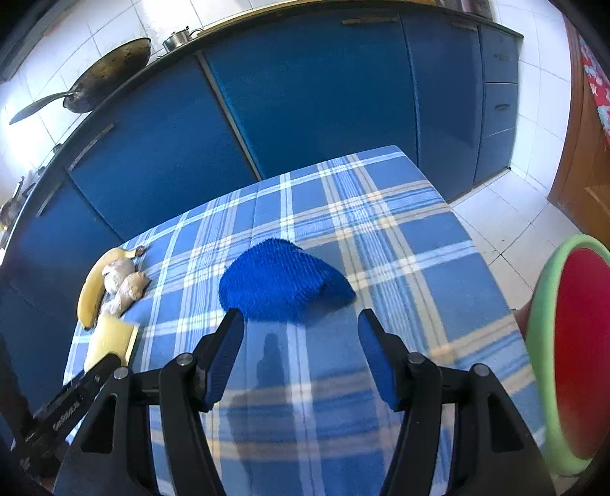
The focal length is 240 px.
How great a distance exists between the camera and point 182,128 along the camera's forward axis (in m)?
0.368

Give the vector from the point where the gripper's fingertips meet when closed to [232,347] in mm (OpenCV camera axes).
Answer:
(-34, 7, -30)

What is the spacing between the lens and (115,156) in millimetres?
336

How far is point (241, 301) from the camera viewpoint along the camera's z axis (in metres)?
0.152

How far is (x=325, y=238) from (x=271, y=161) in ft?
1.190

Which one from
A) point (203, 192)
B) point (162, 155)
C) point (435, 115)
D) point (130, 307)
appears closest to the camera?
point (130, 307)

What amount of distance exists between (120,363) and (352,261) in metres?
0.236

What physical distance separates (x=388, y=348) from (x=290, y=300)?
65 millimetres

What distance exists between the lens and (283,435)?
4.26 inches

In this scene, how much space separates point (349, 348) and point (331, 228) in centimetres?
10.4

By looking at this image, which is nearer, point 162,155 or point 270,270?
point 270,270

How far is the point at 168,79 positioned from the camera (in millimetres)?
290

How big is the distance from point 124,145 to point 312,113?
406 millimetres

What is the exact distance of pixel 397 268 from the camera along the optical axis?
156 millimetres

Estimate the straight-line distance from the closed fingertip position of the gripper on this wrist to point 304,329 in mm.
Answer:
26

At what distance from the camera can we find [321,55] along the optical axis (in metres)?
0.352

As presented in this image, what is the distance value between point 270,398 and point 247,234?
155 mm

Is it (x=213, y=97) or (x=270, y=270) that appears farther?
(x=213, y=97)

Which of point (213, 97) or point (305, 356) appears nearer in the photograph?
point (305, 356)

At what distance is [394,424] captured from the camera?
96 mm

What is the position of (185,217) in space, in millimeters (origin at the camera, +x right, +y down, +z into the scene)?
(-168, -50, 300)

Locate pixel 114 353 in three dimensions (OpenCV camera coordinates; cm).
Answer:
(-18.4, 9.9, 15.7)

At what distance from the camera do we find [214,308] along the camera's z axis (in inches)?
7.23

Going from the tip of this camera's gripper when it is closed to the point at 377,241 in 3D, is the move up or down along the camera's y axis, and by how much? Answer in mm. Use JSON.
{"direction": "up", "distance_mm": 45}

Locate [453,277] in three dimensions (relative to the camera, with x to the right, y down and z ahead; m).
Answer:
(0.104, 0.017, 0.138)

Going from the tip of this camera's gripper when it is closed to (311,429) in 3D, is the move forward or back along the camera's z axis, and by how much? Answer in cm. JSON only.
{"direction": "back", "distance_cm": 2.2}

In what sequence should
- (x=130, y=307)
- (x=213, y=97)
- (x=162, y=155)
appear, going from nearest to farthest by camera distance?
(x=130, y=307) → (x=213, y=97) → (x=162, y=155)
